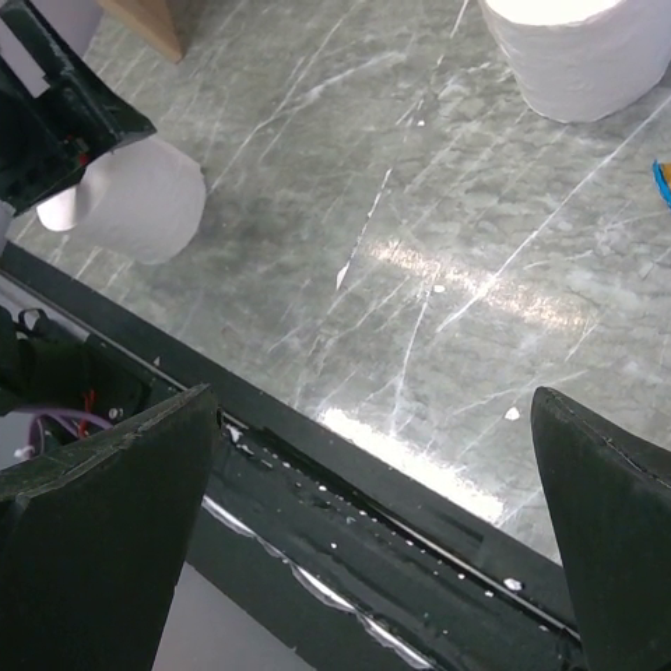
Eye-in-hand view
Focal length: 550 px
From the viewpoint of someone looking out from the camera, is the bare white roll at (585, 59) on their left or right? Right
If the gripper moved right, as seen from its wrist camera, would that carry it toward the bare white roll? Yes
